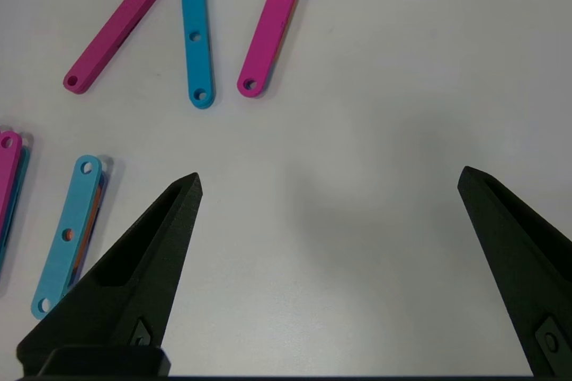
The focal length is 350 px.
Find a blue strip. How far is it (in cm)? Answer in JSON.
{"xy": [196, 23], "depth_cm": 26.8}
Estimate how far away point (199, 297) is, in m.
0.24
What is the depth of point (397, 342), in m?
0.21
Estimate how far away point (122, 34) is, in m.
0.28
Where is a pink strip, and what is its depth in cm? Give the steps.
Position in the image: (255, 88)
Edges: (251, 41), (277, 51)
Size in the image = sqrt((277 - 251)^2 + (51 - 41)^2) = 28 px
Actual size ≈ 2.1 cm
Distance = focal length * actual size / size in the image = 350 * 2.1 / 28 = 26.2 cm
